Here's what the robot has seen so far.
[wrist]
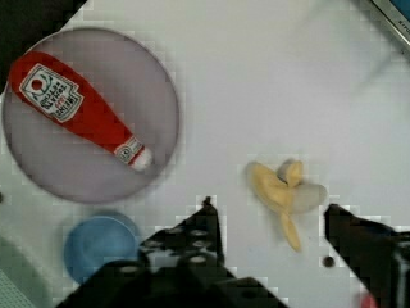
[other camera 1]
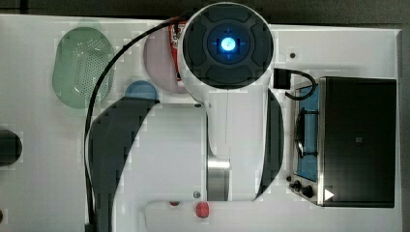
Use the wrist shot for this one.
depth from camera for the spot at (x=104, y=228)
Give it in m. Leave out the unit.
0.575
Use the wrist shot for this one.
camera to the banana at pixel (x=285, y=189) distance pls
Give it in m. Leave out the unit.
0.584
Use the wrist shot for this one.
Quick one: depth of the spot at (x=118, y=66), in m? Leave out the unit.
0.576
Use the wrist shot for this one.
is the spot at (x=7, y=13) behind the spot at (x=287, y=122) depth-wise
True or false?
True.
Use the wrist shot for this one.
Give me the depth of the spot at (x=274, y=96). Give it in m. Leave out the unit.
0.593
